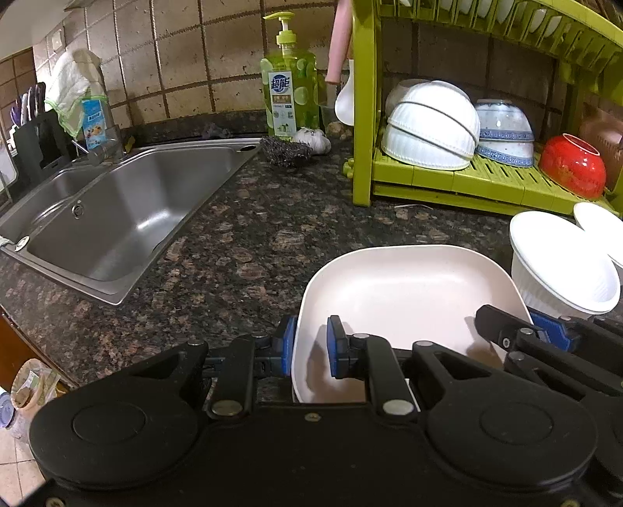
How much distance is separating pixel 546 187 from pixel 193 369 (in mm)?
414

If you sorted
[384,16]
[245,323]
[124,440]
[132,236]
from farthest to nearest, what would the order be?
1. [132,236]
2. [384,16]
3. [245,323]
4. [124,440]

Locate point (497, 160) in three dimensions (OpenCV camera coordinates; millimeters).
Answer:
(255, -130, 332)

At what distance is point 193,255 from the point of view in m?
0.295

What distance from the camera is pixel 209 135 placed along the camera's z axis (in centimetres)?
60.4

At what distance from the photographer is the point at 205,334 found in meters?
0.219

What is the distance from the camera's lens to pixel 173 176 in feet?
2.099

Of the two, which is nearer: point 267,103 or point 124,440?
point 124,440

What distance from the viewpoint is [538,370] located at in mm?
74

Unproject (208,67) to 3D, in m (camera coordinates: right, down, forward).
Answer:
(-0.241, -0.425, 0.535)

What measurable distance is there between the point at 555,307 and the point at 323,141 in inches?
16.36

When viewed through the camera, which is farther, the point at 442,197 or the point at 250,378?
the point at 442,197

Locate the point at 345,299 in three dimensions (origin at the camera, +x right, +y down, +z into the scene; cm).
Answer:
(2.0, 2.9, 18.7)

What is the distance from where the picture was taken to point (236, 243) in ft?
1.005

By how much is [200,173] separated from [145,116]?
293 millimetres

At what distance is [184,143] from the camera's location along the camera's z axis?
60.7cm

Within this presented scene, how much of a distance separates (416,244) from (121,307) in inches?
12.15

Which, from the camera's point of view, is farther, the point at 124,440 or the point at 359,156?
the point at 359,156

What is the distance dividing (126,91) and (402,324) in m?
0.883

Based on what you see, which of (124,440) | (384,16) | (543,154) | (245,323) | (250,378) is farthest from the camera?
(543,154)

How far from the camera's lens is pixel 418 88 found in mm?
292

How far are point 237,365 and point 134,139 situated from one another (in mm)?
856

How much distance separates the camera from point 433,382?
0.072 m
